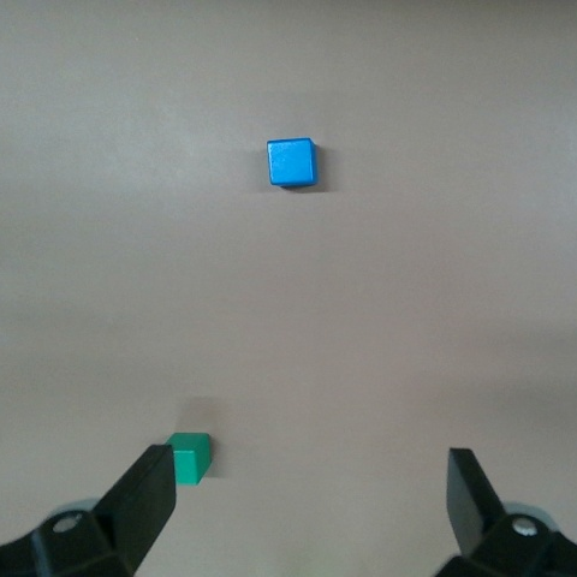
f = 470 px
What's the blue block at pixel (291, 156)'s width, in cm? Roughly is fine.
That'd be about 5 cm.
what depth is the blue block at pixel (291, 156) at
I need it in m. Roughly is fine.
It's about 0.53 m away.
